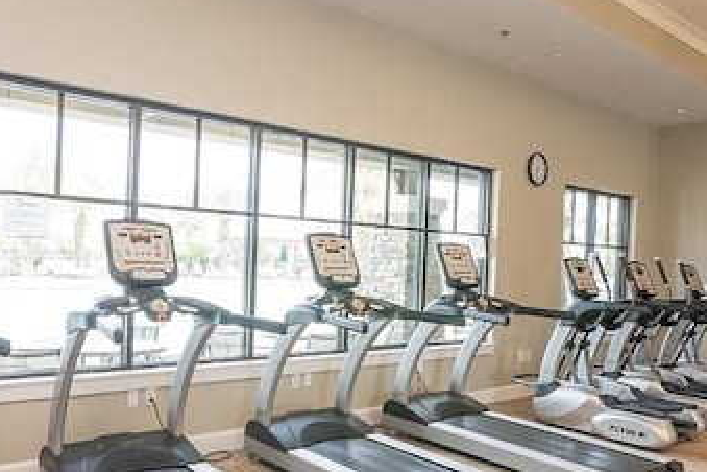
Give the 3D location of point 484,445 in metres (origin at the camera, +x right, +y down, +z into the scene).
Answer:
(0.91, 1.47, 4.72)

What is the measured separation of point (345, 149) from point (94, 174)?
2.15m

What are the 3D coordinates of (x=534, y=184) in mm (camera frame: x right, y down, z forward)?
(1885, -518, 7338)

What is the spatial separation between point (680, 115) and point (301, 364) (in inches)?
243

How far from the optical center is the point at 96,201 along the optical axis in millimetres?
4173

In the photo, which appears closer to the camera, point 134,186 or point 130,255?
point 130,255

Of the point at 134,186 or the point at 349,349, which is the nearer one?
the point at 134,186

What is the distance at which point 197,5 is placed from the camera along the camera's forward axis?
460cm

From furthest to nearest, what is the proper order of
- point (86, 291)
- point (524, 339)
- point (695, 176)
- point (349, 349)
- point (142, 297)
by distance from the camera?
1. point (695, 176)
2. point (524, 339)
3. point (349, 349)
4. point (86, 291)
5. point (142, 297)

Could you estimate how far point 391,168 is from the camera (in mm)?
6101

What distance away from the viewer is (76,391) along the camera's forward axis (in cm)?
398

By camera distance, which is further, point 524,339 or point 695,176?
point 695,176

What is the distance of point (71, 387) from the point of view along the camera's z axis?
154 inches

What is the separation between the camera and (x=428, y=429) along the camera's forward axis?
5070mm

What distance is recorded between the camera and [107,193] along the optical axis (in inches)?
167

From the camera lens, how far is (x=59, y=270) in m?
4.10

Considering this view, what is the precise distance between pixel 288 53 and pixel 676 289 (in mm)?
6620

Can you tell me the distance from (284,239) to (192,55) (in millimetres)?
1517

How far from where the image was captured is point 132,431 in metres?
4.19

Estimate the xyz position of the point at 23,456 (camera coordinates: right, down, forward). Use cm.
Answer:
(-192, 128, 374)

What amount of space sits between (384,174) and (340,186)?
0.54 meters

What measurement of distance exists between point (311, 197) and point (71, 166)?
1.94 m

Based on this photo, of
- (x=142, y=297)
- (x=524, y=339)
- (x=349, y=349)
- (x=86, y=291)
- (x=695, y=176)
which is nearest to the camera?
(x=142, y=297)
